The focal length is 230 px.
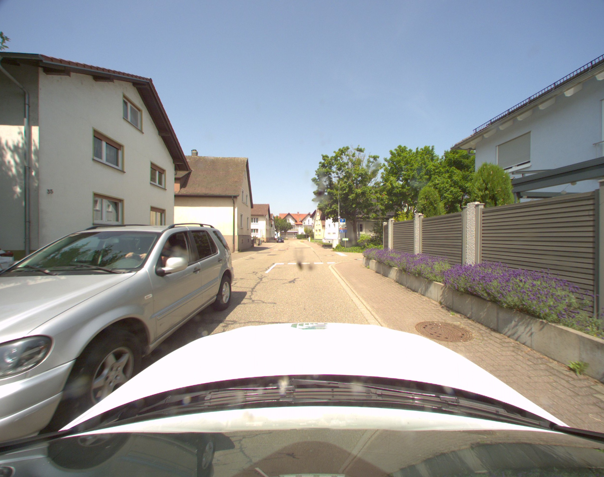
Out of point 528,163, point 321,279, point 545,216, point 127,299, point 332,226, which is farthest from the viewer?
point 332,226

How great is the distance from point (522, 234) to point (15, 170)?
1391cm

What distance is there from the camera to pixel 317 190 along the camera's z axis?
990 inches

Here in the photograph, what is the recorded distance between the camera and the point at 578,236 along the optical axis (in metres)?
2.93

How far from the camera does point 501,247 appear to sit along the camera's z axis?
4.08 metres

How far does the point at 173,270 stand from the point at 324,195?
24.1 metres

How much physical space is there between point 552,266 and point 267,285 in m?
6.08

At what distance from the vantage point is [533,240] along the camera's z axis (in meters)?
3.52

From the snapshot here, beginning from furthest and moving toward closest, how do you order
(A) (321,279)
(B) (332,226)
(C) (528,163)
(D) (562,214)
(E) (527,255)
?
(B) (332,226), (C) (528,163), (A) (321,279), (E) (527,255), (D) (562,214)

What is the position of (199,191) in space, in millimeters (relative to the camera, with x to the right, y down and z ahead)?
(-10045, -4259, 21193)

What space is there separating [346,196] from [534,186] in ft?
58.6

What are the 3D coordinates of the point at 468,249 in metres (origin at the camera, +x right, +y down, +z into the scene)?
(3.51, 0.26, 4.87)

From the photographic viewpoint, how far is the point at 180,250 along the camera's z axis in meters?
4.10

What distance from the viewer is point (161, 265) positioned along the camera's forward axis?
9.21 ft

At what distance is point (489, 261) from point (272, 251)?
2102 cm

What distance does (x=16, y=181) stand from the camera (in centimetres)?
754

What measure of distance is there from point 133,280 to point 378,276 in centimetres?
720

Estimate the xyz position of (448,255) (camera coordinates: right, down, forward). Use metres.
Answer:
(3.54, 0.44, 5.63)

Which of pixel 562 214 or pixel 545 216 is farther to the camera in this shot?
pixel 545 216

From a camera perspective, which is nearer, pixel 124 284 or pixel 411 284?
pixel 124 284

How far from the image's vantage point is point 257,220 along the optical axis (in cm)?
5136

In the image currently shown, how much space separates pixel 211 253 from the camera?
175 inches

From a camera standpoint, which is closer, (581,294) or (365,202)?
(581,294)
